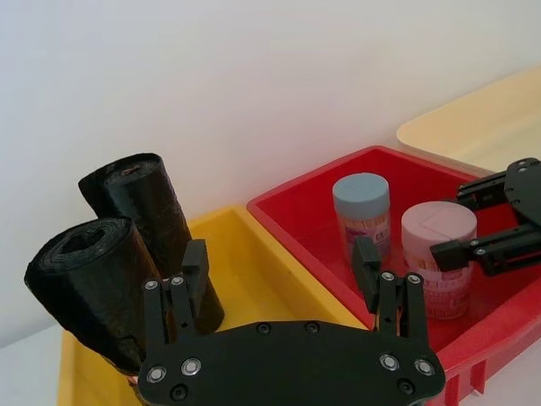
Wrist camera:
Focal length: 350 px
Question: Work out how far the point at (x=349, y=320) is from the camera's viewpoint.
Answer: 0.218 metres

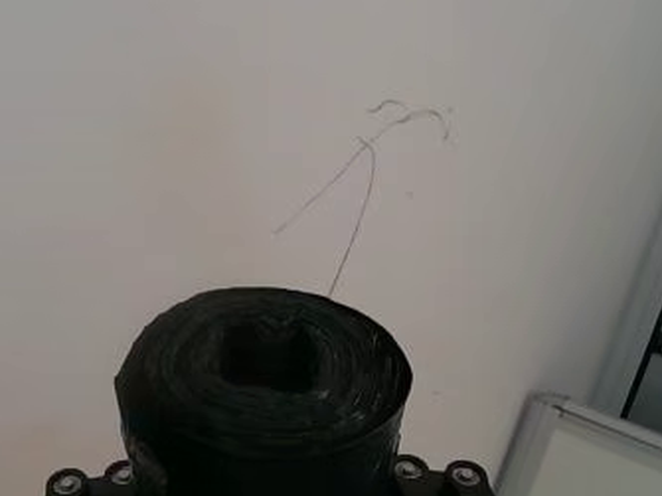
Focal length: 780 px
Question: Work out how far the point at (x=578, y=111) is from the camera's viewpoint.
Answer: 0.696 metres

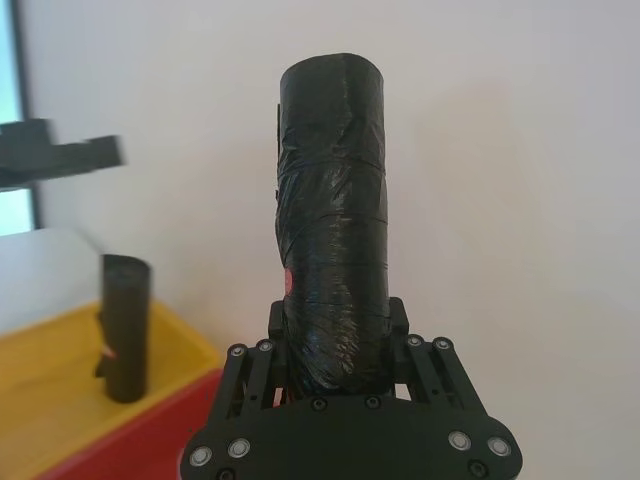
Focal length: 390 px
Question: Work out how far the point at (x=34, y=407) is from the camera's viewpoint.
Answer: 0.406 metres

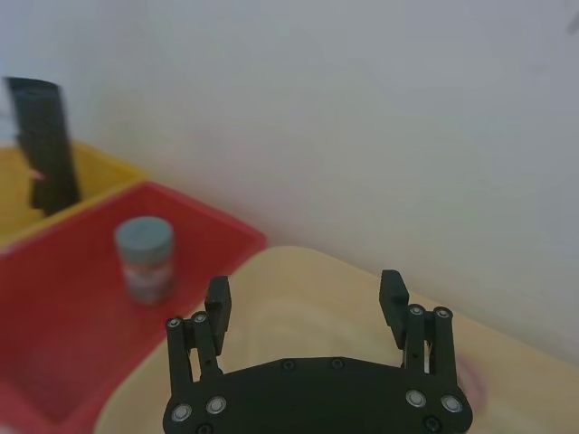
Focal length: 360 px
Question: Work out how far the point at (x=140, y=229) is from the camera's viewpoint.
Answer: 0.329 metres

